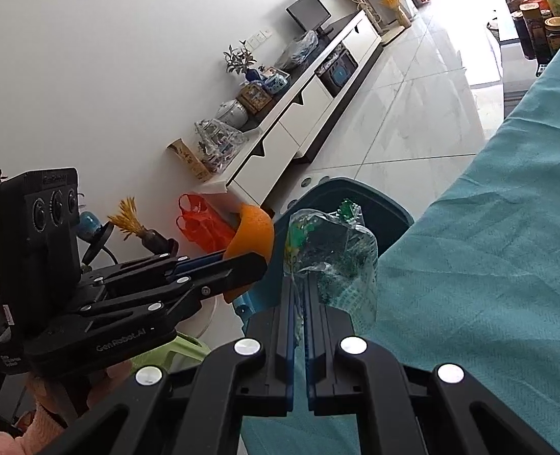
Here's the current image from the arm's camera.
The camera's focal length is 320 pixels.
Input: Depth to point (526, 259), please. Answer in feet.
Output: 0.4 feet
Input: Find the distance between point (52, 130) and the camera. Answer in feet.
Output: 4.4 feet
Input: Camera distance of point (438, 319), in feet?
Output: 0.5 feet
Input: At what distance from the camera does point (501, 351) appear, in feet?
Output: 0.4 feet
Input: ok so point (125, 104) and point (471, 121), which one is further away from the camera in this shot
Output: point (125, 104)
